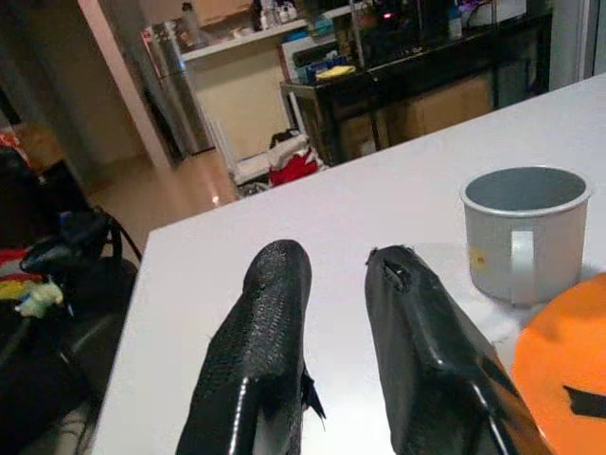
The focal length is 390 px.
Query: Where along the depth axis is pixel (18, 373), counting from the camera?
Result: Around 906 mm.
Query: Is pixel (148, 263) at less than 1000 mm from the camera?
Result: Yes.
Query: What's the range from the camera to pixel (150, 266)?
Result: Around 528 mm.
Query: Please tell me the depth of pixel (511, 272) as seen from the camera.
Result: Around 284 mm.
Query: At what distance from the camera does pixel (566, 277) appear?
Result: Around 284 mm.
